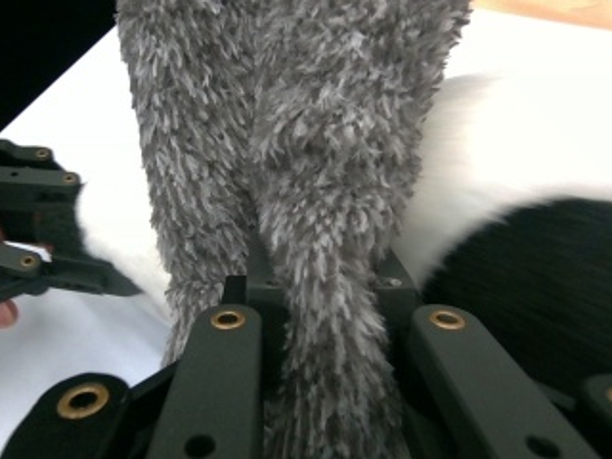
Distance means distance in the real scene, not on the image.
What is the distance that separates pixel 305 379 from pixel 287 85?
0.059 m

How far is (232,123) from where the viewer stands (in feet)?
0.335

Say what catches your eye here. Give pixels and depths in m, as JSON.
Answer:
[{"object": "grey cloth", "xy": [295, 144], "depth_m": 0.083}]

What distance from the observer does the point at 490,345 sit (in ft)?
0.219

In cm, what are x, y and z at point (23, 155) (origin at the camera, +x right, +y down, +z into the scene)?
(-14.1, -3.7, 19.8)

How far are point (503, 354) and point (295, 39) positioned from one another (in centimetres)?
7.2

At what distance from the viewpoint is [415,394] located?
7.2 centimetres

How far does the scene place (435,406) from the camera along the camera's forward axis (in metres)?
0.066

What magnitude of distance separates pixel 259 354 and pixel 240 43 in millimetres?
73

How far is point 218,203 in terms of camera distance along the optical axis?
0.105 meters

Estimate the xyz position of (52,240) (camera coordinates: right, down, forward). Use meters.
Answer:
(-0.128, 0.005, 0.201)

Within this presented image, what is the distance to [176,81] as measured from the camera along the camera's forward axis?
0.321 ft

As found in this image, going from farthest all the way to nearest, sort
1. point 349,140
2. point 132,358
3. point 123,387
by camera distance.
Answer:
point 132,358
point 349,140
point 123,387

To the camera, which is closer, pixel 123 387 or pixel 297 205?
pixel 123 387

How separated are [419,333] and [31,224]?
0.693ft

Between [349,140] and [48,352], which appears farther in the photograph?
[48,352]

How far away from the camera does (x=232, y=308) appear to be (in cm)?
7.4

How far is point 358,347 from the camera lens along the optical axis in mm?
73
